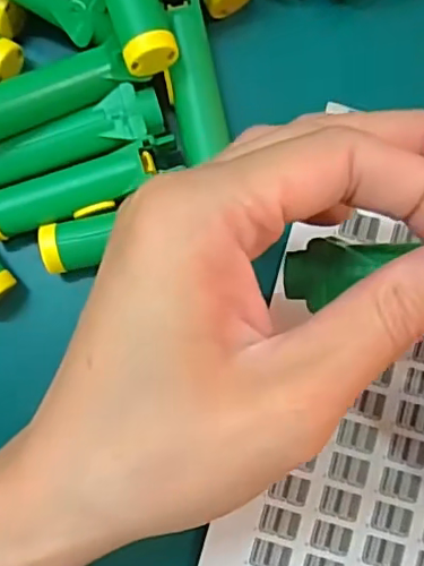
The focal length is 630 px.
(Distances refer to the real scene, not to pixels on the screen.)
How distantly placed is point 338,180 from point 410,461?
6.5 cm

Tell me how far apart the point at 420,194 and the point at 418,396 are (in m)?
0.047

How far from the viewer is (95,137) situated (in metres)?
0.242

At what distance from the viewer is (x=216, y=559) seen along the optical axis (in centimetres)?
23.7

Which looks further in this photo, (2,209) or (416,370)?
(2,209)

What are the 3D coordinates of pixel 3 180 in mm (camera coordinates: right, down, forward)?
(-81, -40, 243)

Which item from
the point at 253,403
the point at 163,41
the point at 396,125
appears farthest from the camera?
the point at 163,41

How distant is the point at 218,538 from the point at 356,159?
6.17 inches

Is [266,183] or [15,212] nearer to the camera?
[266,183]

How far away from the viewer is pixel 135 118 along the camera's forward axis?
0.239 m

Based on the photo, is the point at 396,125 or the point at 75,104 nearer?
the point at 396,125

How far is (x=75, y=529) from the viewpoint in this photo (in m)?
0.140

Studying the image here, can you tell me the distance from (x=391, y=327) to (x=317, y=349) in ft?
0.057

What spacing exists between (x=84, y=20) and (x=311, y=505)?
0.203m

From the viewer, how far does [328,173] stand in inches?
5.68

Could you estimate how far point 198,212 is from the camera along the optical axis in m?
0.134

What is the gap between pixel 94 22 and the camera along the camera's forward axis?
24.2cm

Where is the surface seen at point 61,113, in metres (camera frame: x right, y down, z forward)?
(-0.058, -0.065, 0.240)

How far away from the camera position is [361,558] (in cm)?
23.7

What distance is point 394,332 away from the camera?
139 millimetres

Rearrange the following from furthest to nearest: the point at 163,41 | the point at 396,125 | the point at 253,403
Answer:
the point at 163,41 → the point at 396,125 → the point at 253,403

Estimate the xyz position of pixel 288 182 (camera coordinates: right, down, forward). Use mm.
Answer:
(17, -22, 139)

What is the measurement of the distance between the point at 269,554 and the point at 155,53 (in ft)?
0.621
